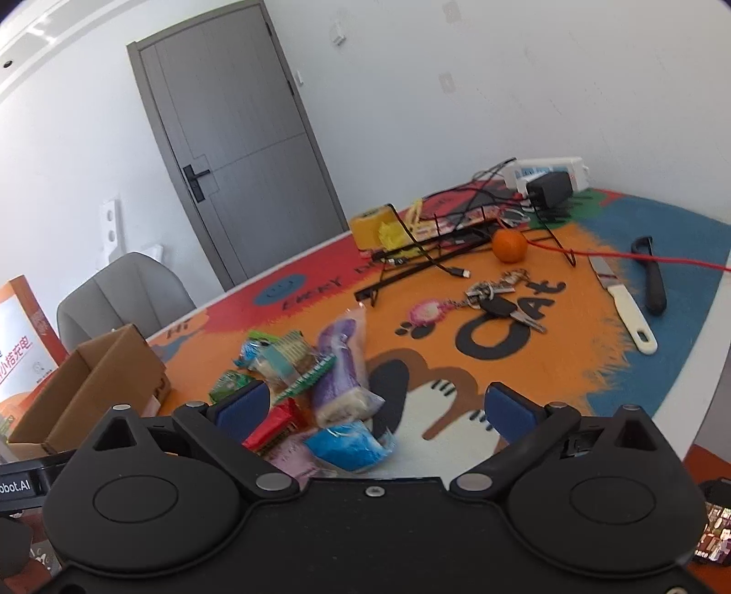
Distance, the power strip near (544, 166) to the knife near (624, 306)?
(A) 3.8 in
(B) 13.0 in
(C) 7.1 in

(B)

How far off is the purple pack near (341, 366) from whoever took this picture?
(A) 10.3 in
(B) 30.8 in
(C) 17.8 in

(A)

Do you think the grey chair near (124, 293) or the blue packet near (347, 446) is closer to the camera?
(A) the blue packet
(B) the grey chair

(A)

